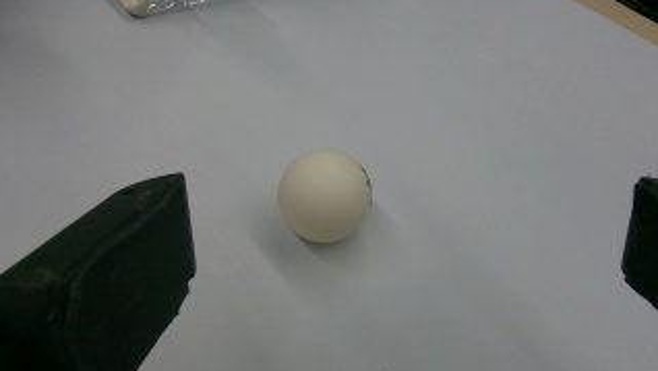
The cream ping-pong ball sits 7 in from the camera.
